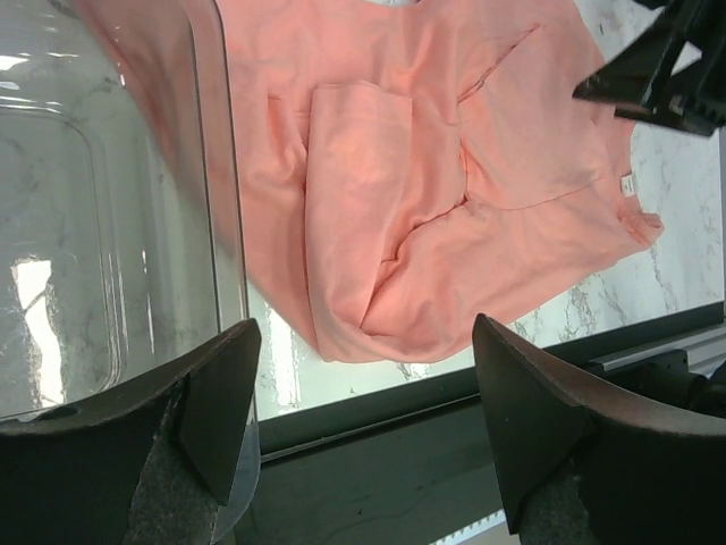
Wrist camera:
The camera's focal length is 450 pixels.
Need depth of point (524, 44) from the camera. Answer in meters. Somewhere near 0.453 m.
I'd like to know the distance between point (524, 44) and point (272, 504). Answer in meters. I get 0.485 m.
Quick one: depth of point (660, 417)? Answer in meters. Roughly 0.069 m from the viewpoint.
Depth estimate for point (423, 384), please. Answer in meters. It's 0.401 m away.
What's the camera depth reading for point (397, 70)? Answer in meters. It's about 0.380 m away.
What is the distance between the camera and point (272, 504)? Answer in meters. That's 0.329 m.
